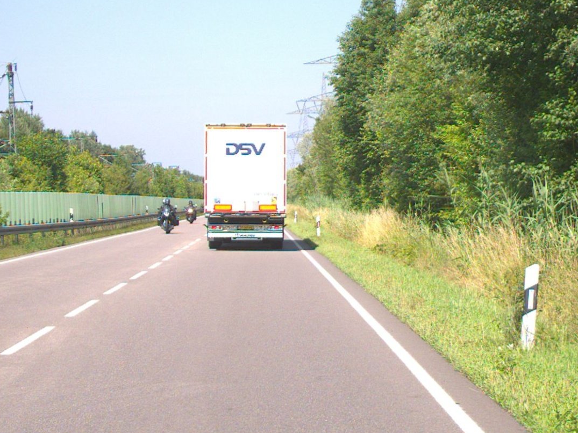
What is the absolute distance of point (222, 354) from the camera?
58.9ft

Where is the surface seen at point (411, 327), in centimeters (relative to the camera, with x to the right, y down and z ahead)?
(145, 132, 2188)

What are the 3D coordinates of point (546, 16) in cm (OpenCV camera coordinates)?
(473, -365, 3392)

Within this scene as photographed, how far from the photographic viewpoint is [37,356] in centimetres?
1769

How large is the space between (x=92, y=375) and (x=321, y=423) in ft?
12.1

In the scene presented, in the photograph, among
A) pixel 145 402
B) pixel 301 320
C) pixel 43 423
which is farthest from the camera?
pixel 301 320

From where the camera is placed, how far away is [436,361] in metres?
17.4

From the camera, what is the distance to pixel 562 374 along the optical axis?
14.3 m

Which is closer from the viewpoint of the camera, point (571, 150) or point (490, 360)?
point (490, 360)

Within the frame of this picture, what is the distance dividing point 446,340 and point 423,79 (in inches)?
2042

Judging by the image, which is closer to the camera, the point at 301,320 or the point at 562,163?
the point at 301,320

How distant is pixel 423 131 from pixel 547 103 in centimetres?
2779

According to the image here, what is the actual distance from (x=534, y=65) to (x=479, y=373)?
19.9 m

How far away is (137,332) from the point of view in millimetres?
20978

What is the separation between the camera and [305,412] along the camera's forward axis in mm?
13189

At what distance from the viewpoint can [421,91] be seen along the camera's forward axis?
66884 millimetres

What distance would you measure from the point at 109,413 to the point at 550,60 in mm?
23269

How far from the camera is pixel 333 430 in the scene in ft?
40.4

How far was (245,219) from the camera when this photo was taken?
187ft

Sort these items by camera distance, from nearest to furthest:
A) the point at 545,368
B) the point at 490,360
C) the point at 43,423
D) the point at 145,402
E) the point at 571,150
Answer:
the point at 43,423 → the point at 145,402 → the point at 545,368 → the point at 490,360 → the point at 571,150

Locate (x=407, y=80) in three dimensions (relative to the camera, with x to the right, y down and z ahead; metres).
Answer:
(4.56, -5.22, 71.26)

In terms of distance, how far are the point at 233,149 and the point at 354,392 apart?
4223cm

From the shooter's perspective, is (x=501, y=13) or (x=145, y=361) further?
(x=501, y=13)
